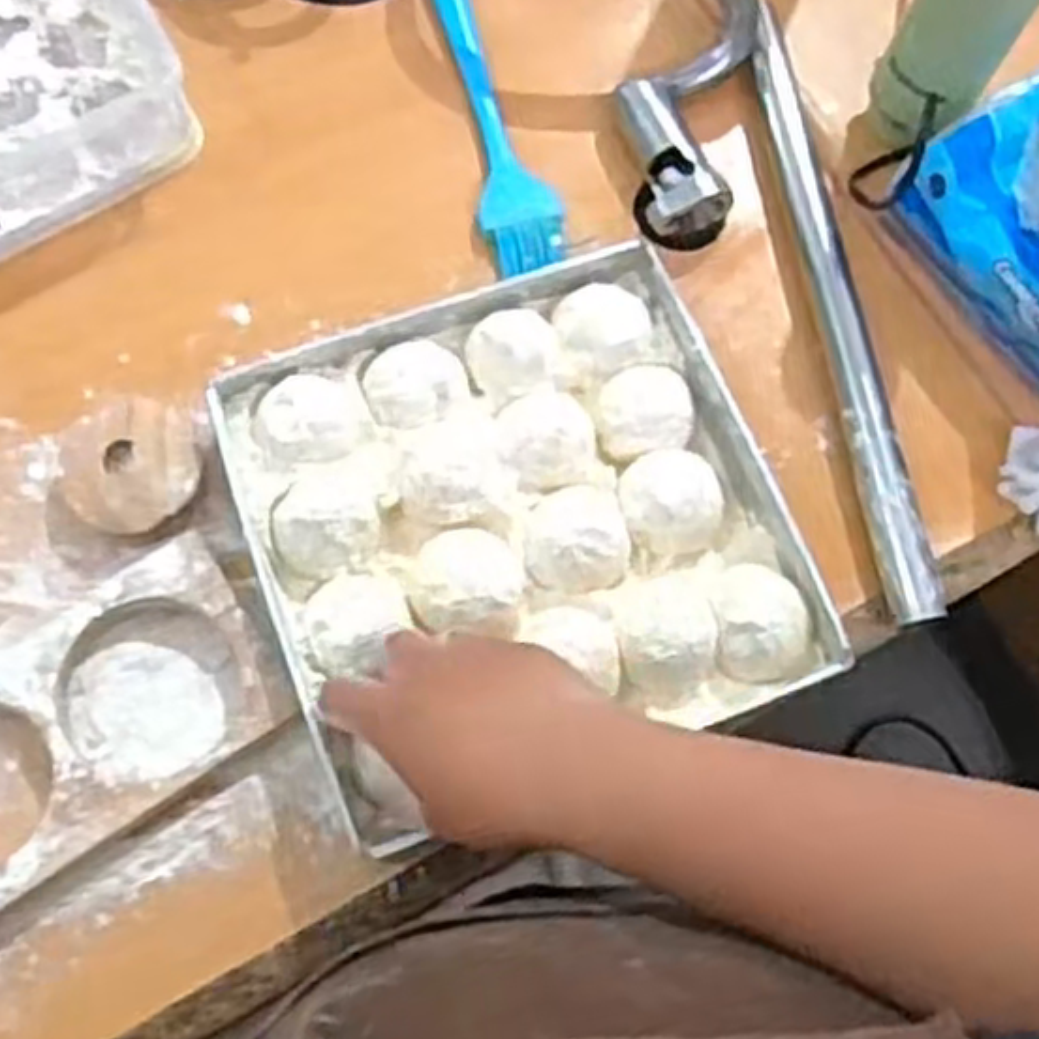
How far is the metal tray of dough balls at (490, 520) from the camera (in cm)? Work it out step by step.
Endpoints: (275, 639), (756, 440)
True span ≈ 23.6 cm
Span in the image = √((756 − 275)² + (639 − 440)²) = 521 px
Focal length ≈ 1300 px
Distance from the camera = focal length × true span / span in the image = 1300 × 23.6 / 521 = 58.9 cm
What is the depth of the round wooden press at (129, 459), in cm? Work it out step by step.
Endpoints: (57, 468), (202, 468)
True span ≈ 6.8 cm
Span in the image = 202 − 57 = 145 px
Distance from the camera = focal length × true span / span in the image = 1300 × 6.8 / 145 = 61.0 cm
